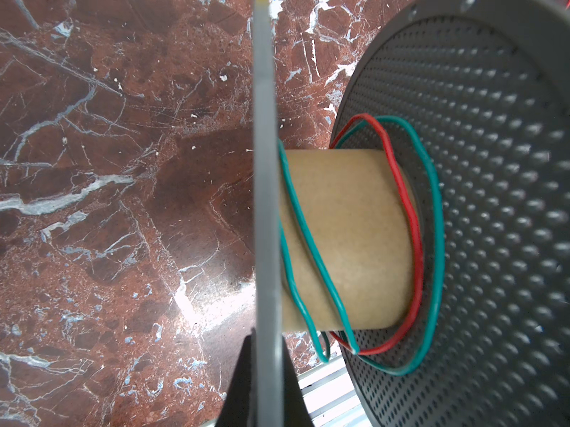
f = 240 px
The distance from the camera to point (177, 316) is 8 inches.
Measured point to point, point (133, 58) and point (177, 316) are 8 inches apart.
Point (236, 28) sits 8 inches from the camera.
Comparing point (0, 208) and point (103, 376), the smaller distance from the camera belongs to point (0, 208).
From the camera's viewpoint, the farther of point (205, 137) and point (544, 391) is point (205, 137).
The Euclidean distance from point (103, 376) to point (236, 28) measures 12 inches.
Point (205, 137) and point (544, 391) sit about 9 inches from each other.
